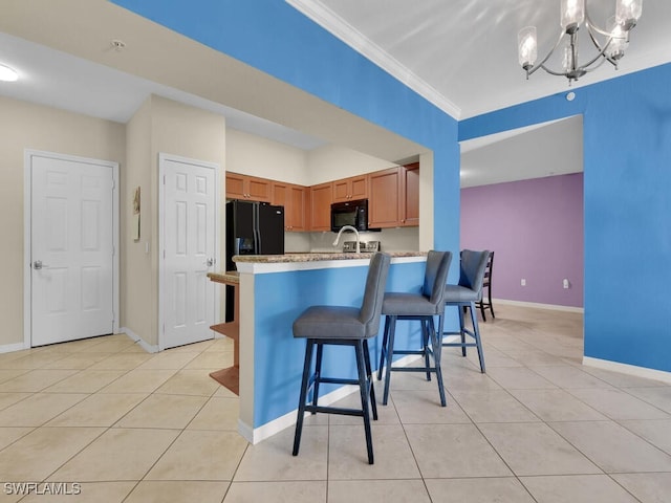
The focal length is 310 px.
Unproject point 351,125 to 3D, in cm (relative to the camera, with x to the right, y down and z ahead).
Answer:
(13, -103, 254)

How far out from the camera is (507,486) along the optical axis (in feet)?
4.57

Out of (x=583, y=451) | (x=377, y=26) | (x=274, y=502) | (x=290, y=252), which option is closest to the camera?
(x=274, y=502)

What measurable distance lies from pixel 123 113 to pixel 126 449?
11.7 feet

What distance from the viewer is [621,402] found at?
2.15 meters

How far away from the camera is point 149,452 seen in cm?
163

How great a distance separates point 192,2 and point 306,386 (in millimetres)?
1935

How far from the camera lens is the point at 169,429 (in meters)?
1.85

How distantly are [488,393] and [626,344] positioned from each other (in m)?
1.42

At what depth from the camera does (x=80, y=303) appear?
3648mm

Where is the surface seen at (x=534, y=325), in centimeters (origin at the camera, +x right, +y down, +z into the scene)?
(278, 104, 438)

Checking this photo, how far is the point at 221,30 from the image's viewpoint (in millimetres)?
1578

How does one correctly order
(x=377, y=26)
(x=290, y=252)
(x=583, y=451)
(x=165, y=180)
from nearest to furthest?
(x=583, y=451)
(x=377, y=26)
(x=165, y=180)
(x=290, y=252)

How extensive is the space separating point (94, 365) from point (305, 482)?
252 centimetres

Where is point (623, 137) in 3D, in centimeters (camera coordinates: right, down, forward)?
(243, -96, 265)

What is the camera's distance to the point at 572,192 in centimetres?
523

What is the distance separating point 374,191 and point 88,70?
10.4 feet

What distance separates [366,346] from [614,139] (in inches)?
110

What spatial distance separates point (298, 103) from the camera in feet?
7.03

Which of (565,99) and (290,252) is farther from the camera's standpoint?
(290,252)

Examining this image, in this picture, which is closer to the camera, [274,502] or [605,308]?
[274,502]

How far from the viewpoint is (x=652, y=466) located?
1510mm
